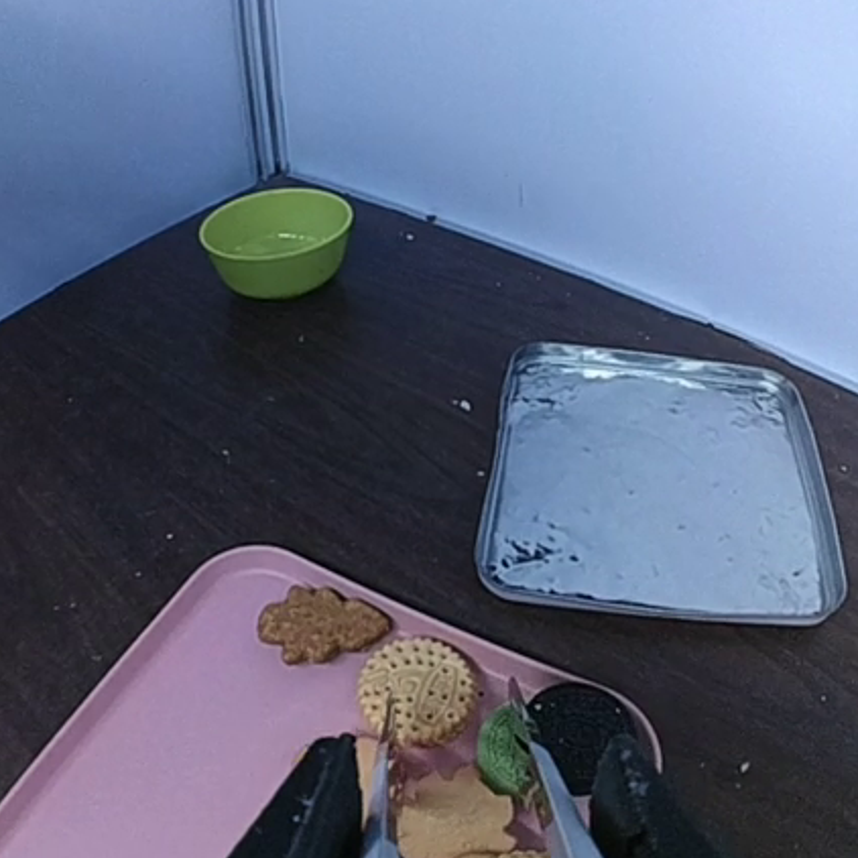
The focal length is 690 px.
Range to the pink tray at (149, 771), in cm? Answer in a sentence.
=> Looking through the camera, the pink tray at (149, 771) is about 23.2 centimeters away.
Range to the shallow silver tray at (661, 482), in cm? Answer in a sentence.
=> Looking through the camera, the shallow silver tray at (661, 482) is about 36.1 centimeters away.
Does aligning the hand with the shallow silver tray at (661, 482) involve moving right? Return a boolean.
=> True
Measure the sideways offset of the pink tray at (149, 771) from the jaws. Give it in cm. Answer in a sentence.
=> The left-right offset of the pink tray at (149, 771) with respect to the end effector is 12.9 centimeters to the left.
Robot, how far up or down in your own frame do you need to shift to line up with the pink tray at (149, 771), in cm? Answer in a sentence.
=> The TCP, moving up or down in the tool frame to center on the pink tray at (149, 771), needs to go 14.4 centimeters down.
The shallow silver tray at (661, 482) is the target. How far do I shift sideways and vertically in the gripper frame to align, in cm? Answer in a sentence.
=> Move the gripper 10.5 centimeters to the right and 9.9 centimeters down.
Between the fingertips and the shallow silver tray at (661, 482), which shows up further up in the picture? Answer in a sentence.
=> In the picture, the shallow silver tray at (661, 482) appears further up.
